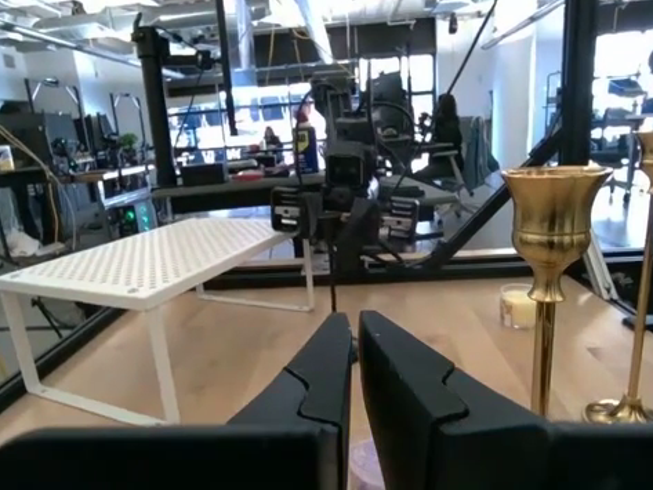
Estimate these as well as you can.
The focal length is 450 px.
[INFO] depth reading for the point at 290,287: 0.8 metres
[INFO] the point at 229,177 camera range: 1.2 metres
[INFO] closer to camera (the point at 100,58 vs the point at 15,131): The point at 15,131
